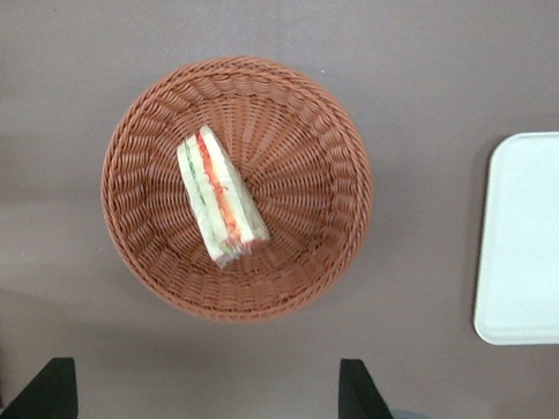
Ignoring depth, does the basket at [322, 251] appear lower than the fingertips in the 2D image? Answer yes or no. No.
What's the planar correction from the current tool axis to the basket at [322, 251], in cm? It's 10.5 centimetres to the right and 4.1 centimetres down in the gripper's frame.
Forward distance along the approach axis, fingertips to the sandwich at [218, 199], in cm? 28.6 centimetres or so.
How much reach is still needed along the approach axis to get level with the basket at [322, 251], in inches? About 14.0 inches, forward only.
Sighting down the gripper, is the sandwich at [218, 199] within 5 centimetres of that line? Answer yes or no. Yes
